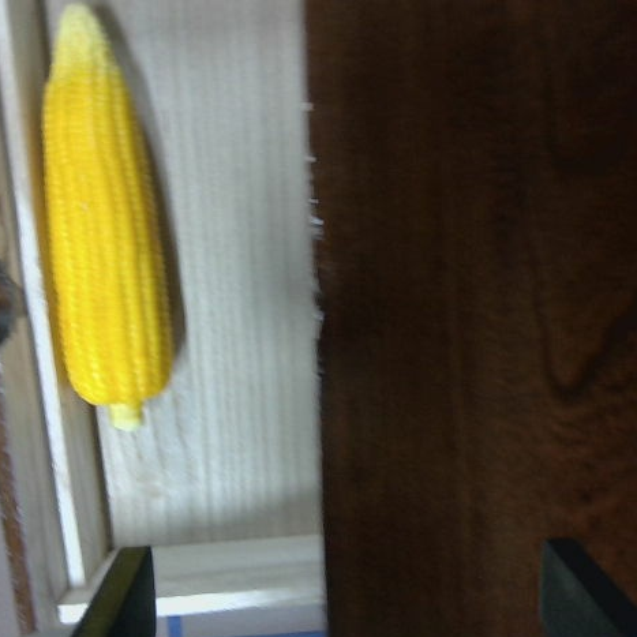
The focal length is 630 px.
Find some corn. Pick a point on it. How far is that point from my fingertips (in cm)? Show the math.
Where the fingertips would meet: pixel (341, 556), depth ≈ 16.0 cm
Corn: pixel (105, 251), depth ≈ 27.4 cm
Forward = object depth - fingertip depth = 27.4 - 16.0 = 11.4 cm
Right of the fingertips ≈ -9.3 cm
Down from the fingertips ≈ -9.1 cm
Total distance = sqrt(forward^2 + right^2 + down^2) = sqrt(11.4^2 + (-9.3)^2 + (-9.1)^2) = 17.3 cm
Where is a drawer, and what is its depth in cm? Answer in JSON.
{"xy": [214, 483], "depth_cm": 31.4}
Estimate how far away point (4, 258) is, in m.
0.26
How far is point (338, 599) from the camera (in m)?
0.26
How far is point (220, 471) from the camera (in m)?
0.31
